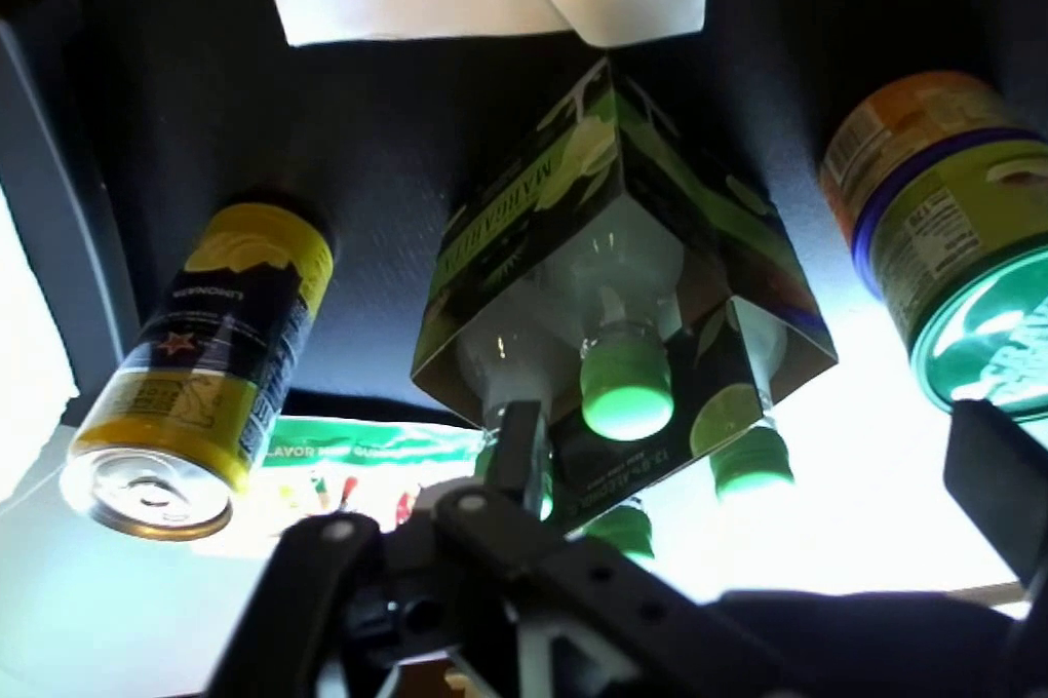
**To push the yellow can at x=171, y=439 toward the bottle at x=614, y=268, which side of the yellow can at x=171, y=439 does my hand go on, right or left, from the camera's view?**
left

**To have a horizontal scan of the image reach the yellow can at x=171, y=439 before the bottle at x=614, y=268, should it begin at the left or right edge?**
left

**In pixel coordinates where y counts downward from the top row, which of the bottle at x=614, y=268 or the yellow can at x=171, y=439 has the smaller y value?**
the bottle

